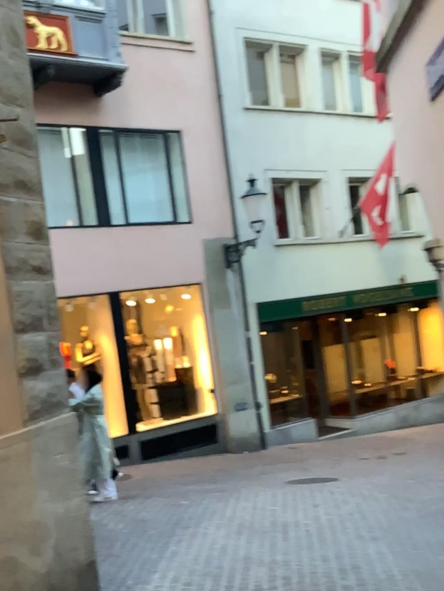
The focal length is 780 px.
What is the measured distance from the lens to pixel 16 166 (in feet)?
15.5

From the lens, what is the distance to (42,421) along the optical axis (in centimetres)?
466

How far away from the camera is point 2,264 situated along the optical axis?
4.47 meters

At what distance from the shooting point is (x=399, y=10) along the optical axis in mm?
5121
